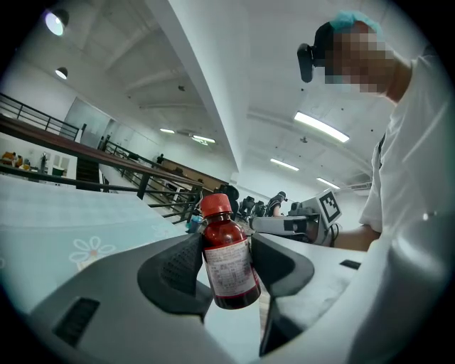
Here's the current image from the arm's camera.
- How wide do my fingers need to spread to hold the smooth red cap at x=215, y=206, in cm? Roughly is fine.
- My estimate is 2 centimeters.
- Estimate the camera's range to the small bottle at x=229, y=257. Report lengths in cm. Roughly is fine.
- Around 8 centimeters.
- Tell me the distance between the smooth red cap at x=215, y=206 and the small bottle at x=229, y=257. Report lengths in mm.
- Around 46 millimeters.
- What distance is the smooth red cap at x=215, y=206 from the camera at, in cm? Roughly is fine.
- Looks like 10 centimeters.
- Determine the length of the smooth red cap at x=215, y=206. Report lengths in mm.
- I make the smooth red cap at x=215, y=206 about 29 millimeters.
